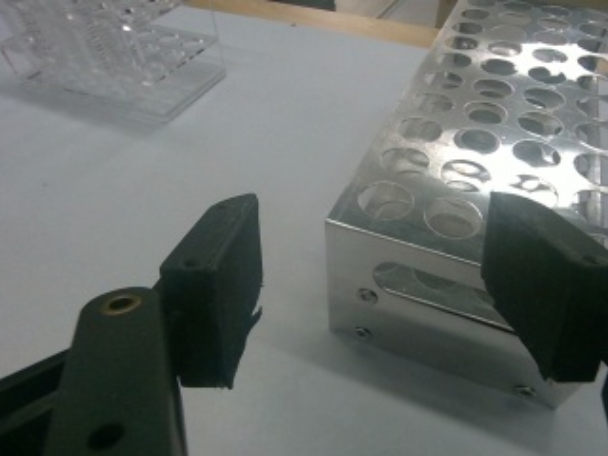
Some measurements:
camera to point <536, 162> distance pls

Maybe 0.154 meters.

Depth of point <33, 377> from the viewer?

Roughly 0.070 meters.

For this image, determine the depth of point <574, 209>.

It's about 0.135 meters away.

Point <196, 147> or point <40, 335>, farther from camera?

My answer is point <196, 147>.

